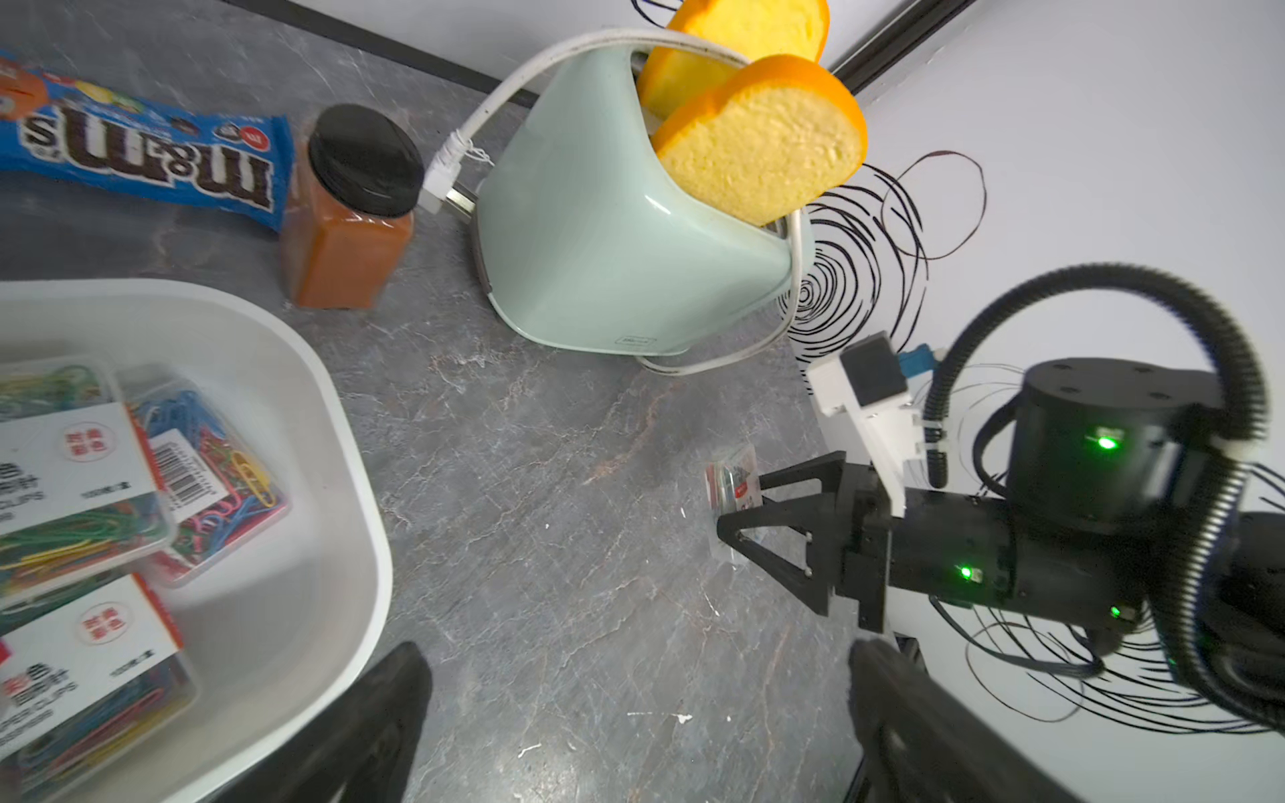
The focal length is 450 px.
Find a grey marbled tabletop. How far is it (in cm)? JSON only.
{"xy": [556, 487], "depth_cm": 33.1}
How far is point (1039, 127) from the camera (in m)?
0.506
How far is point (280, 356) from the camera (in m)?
0.192
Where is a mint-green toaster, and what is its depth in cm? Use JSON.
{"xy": [611, 229], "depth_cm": 25.0}
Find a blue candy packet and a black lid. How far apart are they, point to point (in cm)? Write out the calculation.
Blue candy packet: pixel (139, 146), depth ≈ 20.6 cm
Black lid: pixel (365, 157), depth ≈ 19.0 cm
Gap in the image plane ≈ 11.5 cm
Depth gap = 20.6 - 19.0 = 1.6 cm
Distance = √(gap in the image plane² + depth gap²) = √(11.5² + 1.6²) = 11.6 cm
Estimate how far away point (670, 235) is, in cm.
25.5
